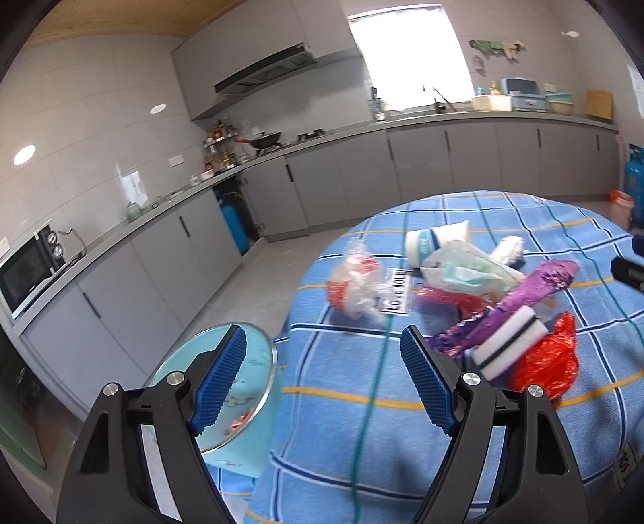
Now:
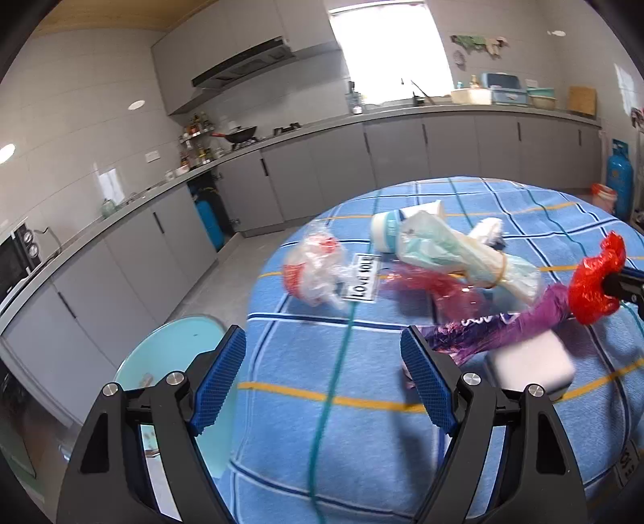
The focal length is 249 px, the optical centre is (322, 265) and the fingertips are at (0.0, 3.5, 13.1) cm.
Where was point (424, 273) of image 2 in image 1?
[454, 290]
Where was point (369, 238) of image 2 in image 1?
[401, 253]
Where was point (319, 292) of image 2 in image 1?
[361, 307]
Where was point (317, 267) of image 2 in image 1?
[360, 285]
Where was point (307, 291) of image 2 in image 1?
[351, 306]
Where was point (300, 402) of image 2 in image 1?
[345, 404]
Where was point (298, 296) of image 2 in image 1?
[341, 310]
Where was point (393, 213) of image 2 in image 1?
[425, 232]
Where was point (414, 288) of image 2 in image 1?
[445, 303]
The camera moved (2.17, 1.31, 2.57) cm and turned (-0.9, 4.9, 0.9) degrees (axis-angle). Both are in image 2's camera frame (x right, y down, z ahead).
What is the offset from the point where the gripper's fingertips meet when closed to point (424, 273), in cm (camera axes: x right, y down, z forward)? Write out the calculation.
In image 1: (454, 290)
Lens distortion: too large to triangulate
Depth by eye ≈ 21.2 cm
Right of the camera ≈ 9.3 cm
Down from the camera ≈ 0.8 cm
From the fingertips = (right, down, depth) - fingertips = (9.3, 0.8, 21.2) - (0.0, 3.5, 13.1) = (9.3, -2.7, 8.1) cm
Would the fingertips close on that exact spot? no
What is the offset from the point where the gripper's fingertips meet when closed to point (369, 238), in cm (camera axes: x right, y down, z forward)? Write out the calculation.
In image 1: (401, 253)
Lens distortion: small
Without the rotation = (401, 253) rotated by (0.9, -4.9, -0.9) degrees = (378, 248)
Shift in y = 248 - 238 = 10 px
Pixels from centre = 248 - 265 = -17 px
Depth = (focal length · move down - pixels from centre · move ahead) / shift = (249 · 1.31 - (-17) · 2.57) / 10 = (326.19 - (-43.69)) / 10 = 369.88 / 10 = 37.0 cm
Right of the camera = (x - centre x) · depth / focal length = (369 - 322) · 37.0 / 249 = 7.0 cm
Down from the camera = (y - centre y) · depth / focal length = (238 - 265) · 37.0 / 249 = -4.0 cm
From the fingertips = (right, down, depth) - fingertips = (7.0, -4.0, 37.0) - (0.0, 3.5, 13.1) = (7.0, -7.5, 23.9) cm
Would the fingertips close on that exact spot? no
